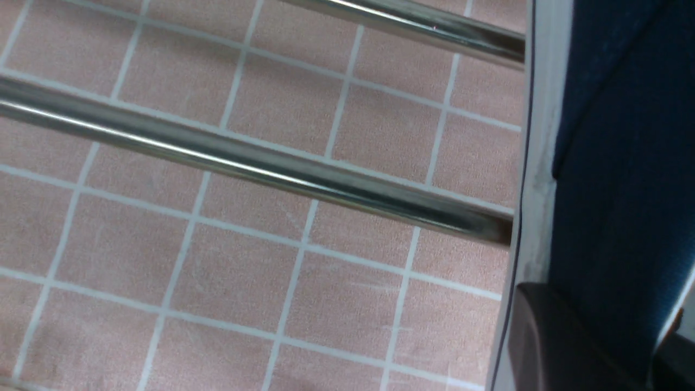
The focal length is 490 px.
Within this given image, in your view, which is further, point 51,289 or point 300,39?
point 300,39

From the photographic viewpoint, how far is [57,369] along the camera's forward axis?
0.198 m

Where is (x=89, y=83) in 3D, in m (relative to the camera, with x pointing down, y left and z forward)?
(-0.054, 0.119, 0.220)

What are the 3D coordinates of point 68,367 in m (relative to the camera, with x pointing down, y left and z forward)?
(0.065, 0.116, 0.198)

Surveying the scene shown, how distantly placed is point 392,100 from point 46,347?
0.181 meters

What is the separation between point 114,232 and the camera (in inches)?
8.24

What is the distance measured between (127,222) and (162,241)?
16 mm

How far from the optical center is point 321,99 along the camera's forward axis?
0.229 meters

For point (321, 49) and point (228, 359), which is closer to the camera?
point (228, 359)

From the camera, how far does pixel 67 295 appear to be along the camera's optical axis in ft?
0.666

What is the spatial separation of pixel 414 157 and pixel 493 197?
4.1cm

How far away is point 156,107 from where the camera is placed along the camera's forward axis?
221 mm

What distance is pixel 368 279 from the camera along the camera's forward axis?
21.7 cm

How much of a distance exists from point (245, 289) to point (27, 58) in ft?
0.464

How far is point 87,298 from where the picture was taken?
0.668ft

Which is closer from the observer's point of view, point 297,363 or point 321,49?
point 297,363

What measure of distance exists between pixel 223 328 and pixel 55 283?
71 millimetres

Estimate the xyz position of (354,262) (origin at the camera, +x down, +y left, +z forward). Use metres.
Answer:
(0.026, 0.002, 0.218)

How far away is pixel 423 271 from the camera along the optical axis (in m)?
0.220

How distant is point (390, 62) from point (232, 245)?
11.3 cm

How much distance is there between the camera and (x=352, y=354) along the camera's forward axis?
210 millimetres
